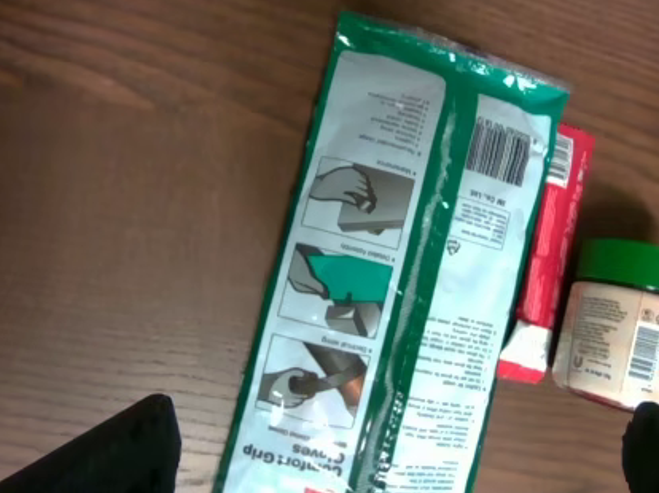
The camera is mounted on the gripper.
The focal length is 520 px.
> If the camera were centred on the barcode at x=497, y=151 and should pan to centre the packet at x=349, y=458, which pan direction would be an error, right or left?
right
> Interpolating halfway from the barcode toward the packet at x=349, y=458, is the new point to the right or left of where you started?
left
